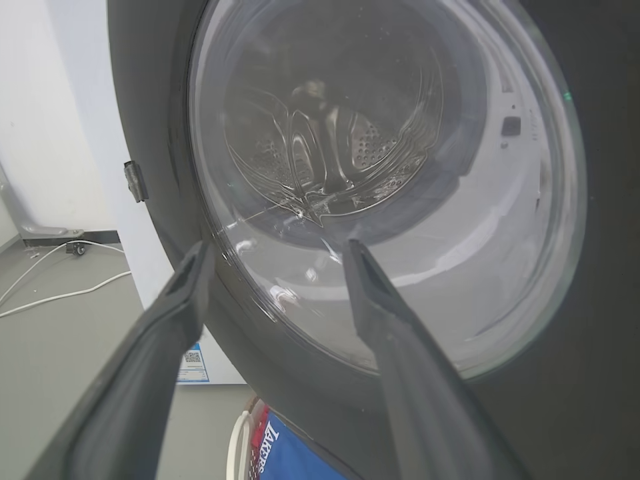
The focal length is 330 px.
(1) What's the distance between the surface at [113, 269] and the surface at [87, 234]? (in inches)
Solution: 8.8 inches
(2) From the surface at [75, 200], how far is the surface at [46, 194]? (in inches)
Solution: 3.8 inches
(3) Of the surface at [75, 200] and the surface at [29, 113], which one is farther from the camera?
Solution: the surface at [75, 200]
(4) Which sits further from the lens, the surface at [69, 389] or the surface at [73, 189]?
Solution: the surface at [73, 189]
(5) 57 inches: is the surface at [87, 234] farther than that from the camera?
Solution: nope
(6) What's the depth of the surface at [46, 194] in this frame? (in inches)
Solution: 38.7 inches
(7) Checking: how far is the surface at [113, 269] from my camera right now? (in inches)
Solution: 38.3 inches
